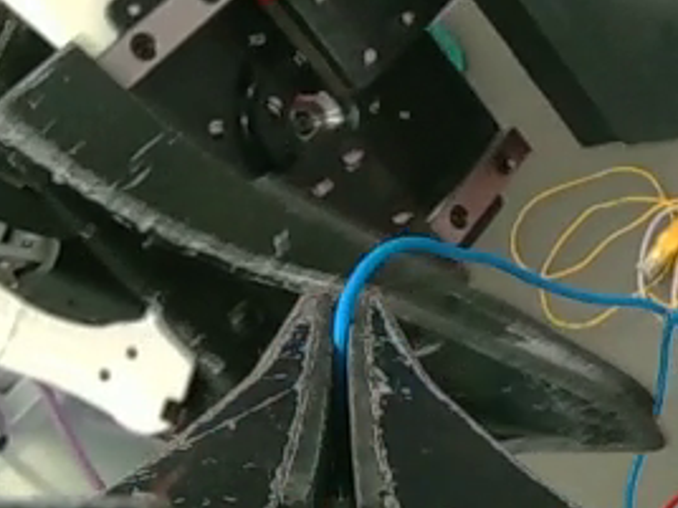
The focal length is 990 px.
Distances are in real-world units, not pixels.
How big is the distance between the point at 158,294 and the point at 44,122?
0.04 metres

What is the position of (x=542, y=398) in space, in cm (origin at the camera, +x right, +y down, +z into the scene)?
(3.2, 2.3, 15.8)

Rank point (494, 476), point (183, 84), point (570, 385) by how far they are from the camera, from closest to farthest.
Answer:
point (494, 476) → point (570, 385) → point (183, 84)

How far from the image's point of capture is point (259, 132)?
0.21 m

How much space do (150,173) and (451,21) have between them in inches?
26.79

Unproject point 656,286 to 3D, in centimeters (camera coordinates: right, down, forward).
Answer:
(19.4, 2.0, 60.3)

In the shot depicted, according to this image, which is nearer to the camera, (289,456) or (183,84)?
(289,456)

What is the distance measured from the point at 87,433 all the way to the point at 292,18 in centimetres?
71.3

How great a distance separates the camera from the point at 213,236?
0.17 metres

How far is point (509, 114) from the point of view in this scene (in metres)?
0.73

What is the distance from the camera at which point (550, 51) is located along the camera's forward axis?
222mm

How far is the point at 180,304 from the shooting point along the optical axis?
0.19m

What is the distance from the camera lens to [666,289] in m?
0.60

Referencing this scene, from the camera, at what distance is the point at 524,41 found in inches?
8.86

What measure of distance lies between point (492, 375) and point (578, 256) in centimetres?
50.3

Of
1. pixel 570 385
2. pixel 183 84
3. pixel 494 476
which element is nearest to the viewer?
pixel 494 476

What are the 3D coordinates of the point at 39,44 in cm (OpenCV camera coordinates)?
(-7.7, -5.4, 25.2)

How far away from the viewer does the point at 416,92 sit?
234 mm

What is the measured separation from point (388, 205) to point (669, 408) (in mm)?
400

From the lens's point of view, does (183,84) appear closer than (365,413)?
No

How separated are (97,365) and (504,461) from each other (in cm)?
50.3

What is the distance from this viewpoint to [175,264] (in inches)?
7.36
